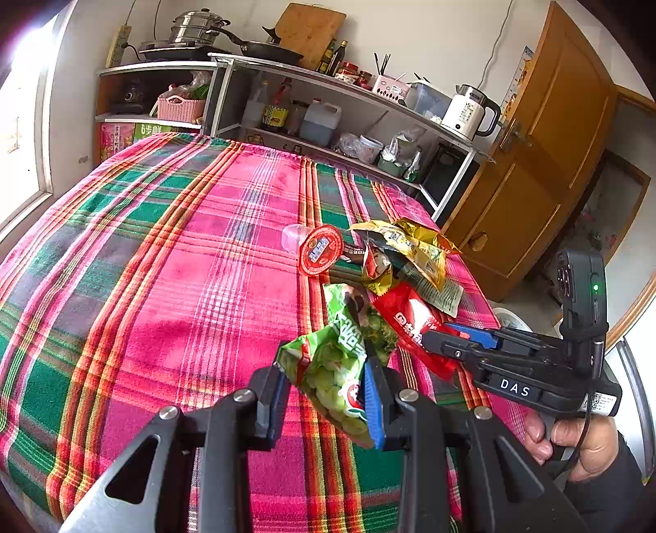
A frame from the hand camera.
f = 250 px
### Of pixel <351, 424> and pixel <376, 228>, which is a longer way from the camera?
That's pixel <376, 228>.

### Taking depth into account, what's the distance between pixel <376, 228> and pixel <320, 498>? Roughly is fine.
Best guess: 229mm.

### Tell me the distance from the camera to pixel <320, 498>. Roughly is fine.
That's 96mm.

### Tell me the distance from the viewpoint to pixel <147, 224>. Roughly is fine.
189mm, roughly.

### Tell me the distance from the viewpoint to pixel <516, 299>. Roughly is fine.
Roughly 1655mm from the viewpoint.

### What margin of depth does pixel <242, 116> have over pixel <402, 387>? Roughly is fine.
Estimated 886mm.

